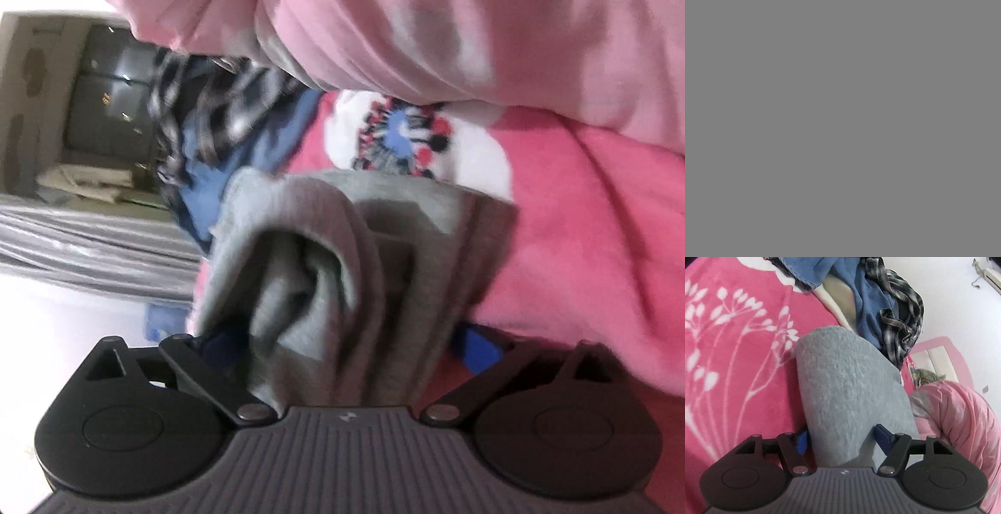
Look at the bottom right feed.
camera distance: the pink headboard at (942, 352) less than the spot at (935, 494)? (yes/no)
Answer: no
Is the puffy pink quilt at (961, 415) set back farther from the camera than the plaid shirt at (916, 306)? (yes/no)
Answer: no
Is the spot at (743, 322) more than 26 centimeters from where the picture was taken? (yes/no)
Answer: no
